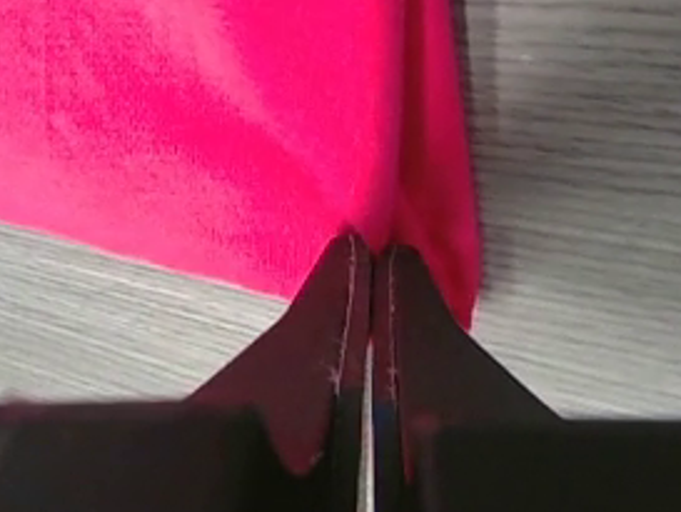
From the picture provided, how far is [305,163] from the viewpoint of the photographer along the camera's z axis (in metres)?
0.150

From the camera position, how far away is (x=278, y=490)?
0.148 feet

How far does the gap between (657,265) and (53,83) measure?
106mm

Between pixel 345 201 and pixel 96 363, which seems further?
pixel 96 363

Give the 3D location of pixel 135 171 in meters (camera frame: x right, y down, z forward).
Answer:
(-0.035, -0.015, 0.169)

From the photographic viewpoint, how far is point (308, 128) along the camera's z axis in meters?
0.146

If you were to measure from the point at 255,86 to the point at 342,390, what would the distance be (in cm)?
7.2

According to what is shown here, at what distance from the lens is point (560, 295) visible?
0.150 metres

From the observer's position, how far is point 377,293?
0.122 metres

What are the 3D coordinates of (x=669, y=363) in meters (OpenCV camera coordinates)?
(0.049, 0.016, 0.145)

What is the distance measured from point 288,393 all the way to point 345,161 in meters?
0.063

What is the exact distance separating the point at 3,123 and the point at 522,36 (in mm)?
103

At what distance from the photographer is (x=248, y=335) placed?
20.0 cm

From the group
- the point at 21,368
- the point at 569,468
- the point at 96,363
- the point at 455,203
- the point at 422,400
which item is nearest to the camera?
the point at 569,468

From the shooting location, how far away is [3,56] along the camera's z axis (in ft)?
0.578

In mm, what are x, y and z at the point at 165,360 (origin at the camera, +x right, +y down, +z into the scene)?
(-38, 22, 220)

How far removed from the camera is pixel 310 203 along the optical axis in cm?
15.3

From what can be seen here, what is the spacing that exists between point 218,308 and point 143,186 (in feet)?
0.125

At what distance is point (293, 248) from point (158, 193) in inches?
1.07

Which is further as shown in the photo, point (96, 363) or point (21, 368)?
point (21, 368)

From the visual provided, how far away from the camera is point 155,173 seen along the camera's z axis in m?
0.167

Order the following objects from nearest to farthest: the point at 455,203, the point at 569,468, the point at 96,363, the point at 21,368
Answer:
the point at 569,468 → the point at 455,203 → the point at 96,363 → the point at 21,368

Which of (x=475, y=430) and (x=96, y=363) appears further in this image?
(x=96, y=363)
